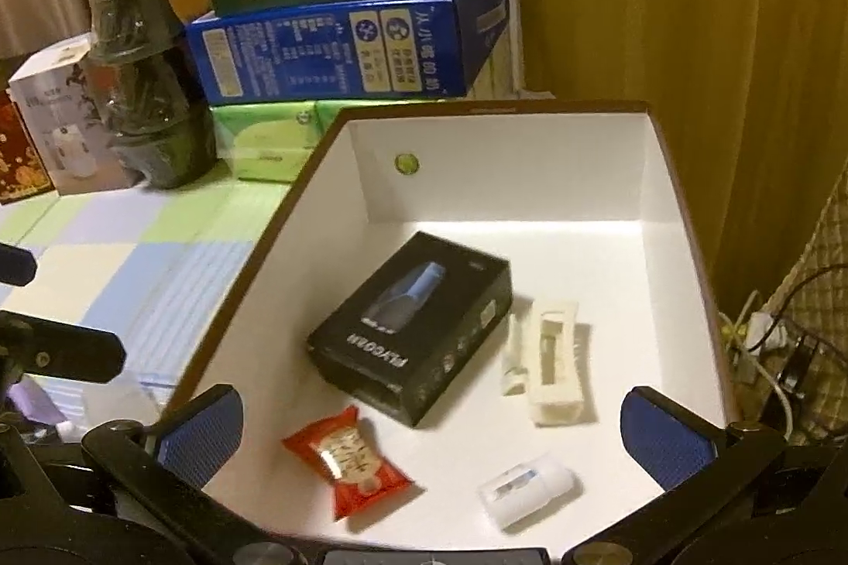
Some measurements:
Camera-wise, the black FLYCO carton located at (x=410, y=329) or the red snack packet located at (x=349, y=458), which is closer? red snack packet
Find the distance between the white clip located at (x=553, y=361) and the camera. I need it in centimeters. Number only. 35.1
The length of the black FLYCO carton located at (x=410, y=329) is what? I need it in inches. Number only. 5.3
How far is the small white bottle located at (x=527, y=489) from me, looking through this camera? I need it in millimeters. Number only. 288
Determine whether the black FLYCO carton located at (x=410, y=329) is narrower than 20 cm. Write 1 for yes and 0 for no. 1
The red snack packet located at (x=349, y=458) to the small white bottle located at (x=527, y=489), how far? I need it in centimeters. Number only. 10.2
